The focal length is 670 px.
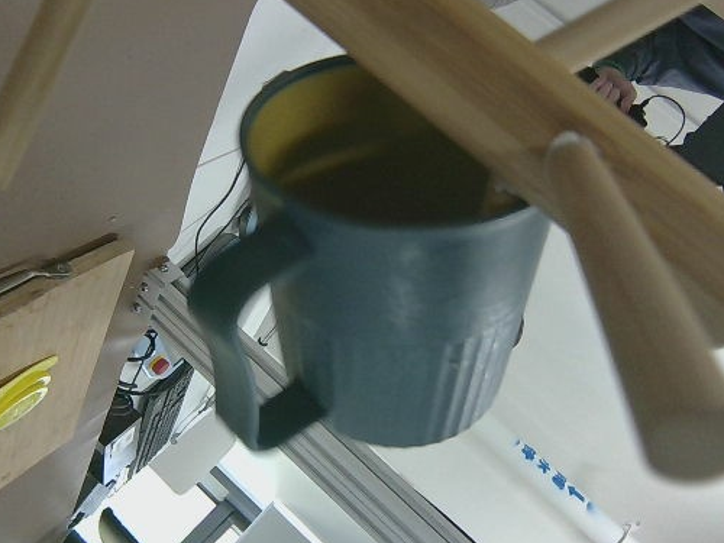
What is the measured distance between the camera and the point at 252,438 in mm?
191

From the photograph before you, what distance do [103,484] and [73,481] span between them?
0.354 m

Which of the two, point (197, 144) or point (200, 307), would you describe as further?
point (197, 144)

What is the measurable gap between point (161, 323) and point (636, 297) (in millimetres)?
610

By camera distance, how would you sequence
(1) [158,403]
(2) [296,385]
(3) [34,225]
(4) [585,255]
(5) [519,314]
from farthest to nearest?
(1) [158,403] > (3) [34,225] > (2) [296,385] > (5) [519,314] > (4) [585,255]

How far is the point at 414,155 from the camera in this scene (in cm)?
18.2

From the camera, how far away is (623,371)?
80mm

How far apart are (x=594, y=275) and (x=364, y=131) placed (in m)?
0.100

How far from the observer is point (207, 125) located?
539 mm

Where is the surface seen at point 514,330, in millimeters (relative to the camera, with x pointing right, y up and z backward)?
(40, -16, -179)

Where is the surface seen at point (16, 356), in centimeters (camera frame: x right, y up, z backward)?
(-27.0, -6.7, -51.3)

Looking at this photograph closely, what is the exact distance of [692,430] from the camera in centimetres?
6.9

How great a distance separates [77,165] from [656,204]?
39.4 cm

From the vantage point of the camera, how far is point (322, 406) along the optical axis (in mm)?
195

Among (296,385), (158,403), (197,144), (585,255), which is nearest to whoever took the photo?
(585,255)

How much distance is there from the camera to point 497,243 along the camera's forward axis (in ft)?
0.484

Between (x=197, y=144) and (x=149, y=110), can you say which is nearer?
(x=149, y=110)

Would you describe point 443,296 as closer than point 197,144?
Yes

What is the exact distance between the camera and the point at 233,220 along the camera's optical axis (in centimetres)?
104.1

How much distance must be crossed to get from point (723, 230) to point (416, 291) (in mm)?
61

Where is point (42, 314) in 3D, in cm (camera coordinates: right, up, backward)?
(-24.2, -3.3, -50.0)

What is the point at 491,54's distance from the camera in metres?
0.134

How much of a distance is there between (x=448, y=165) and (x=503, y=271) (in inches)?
1.45
